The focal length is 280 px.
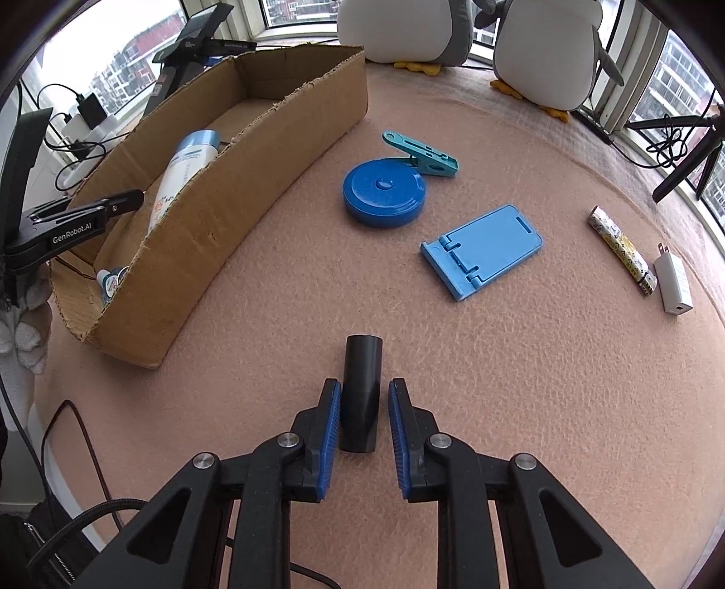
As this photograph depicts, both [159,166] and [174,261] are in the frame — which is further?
[159,166]

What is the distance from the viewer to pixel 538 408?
0.396ft

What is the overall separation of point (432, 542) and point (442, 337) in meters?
0.108

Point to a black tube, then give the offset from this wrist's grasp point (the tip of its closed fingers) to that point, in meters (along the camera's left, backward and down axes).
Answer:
(360, 394), offset (0.002, 0.013, -0.002)

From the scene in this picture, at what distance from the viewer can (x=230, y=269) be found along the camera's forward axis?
156 millimetres

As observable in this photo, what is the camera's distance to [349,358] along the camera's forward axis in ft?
0.405

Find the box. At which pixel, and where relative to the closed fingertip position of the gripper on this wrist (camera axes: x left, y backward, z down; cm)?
(236,190), offset (6.8, 0.5, -10.1)

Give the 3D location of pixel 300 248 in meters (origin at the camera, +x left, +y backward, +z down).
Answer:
(0.037, -0.157, -0.038)

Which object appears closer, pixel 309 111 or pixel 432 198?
pixel 309 111

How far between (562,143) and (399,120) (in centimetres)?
17.2

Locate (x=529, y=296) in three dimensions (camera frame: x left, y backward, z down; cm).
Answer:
(-9.5, -14.0, -1.0)

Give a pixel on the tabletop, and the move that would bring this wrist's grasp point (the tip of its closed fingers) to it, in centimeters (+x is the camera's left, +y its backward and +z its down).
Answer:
[521, 362], offset (-8.2, 0.0, -1.1)

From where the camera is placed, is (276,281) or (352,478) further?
(276,281)

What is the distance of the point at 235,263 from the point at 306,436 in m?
0.119

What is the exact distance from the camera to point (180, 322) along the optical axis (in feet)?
0.451

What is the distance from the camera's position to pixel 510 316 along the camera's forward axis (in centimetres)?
13.7

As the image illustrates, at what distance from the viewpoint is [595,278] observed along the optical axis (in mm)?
141

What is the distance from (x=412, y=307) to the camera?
0.466ft

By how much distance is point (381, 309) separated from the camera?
0.468 feet

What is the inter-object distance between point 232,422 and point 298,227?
0.119 m
